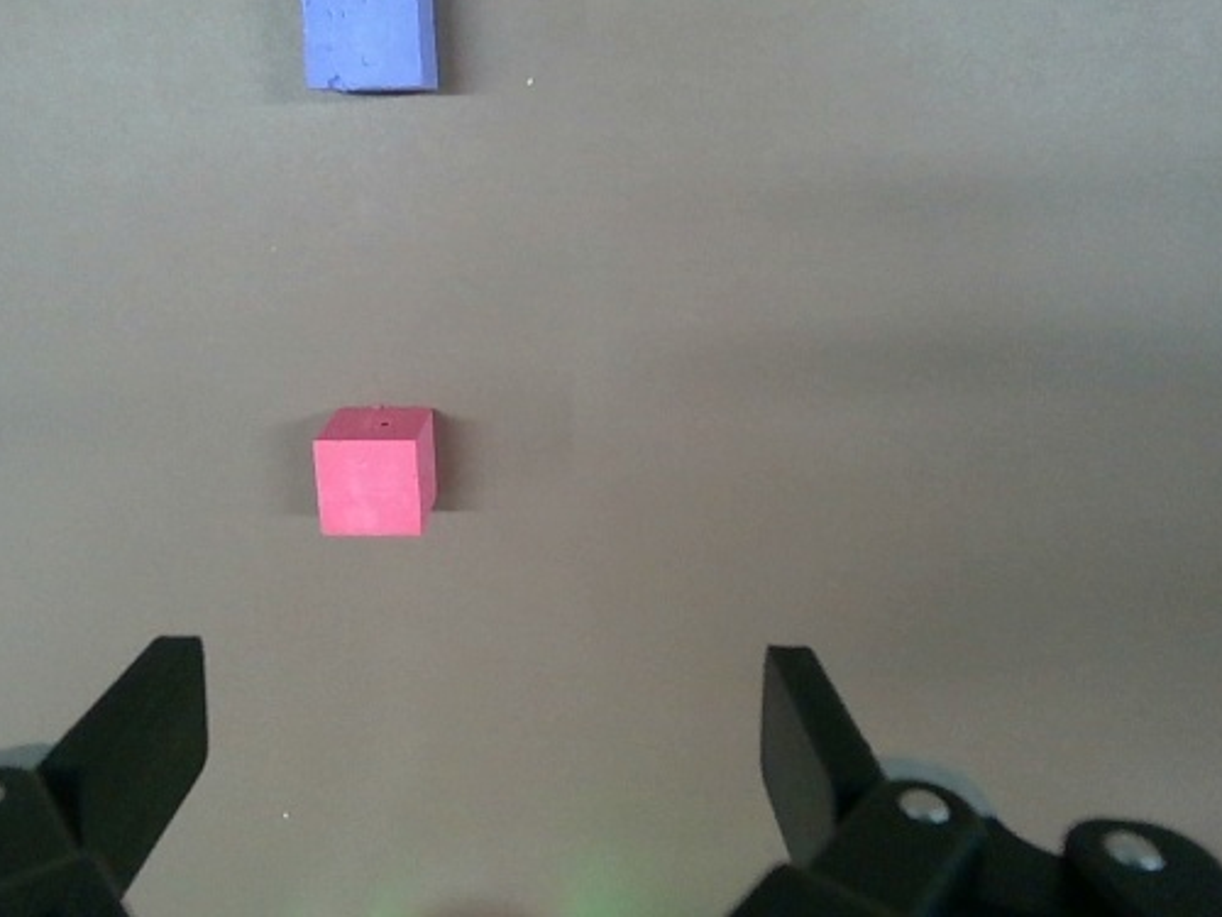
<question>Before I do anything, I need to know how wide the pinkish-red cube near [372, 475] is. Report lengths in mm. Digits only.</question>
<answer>77</answer>
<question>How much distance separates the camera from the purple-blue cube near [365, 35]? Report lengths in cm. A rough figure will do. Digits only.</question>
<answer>48</answer>
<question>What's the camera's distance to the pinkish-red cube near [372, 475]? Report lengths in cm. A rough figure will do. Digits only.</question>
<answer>54</answer>
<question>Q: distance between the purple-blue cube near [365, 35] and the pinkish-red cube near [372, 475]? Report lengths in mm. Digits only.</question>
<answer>240</answer>
